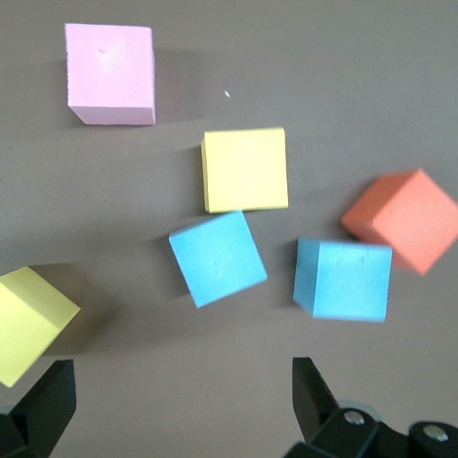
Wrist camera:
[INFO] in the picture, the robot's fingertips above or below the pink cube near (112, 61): below
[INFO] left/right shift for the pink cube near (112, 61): left by 5.9 centimeters
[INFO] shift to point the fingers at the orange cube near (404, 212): right by 16.7 centimeters, up by 5.9 centimeters
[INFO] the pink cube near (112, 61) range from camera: 27.2 centimeters
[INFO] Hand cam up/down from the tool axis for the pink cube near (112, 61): up
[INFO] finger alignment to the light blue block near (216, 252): right by 1.8 centimeters, up by 2.8 centimeters
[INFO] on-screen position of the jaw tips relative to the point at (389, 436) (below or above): above
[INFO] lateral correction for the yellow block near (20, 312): left
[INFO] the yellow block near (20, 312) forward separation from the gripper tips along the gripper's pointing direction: 11.4 centimeters
